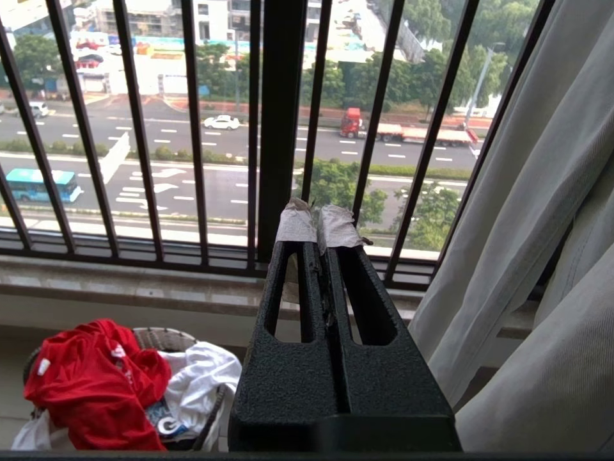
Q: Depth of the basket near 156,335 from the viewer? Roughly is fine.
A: Approx. 94 cm
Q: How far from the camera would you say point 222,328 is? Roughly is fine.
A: Approx. 119 cm
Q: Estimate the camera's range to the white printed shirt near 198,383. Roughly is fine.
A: Approx. 83 cm
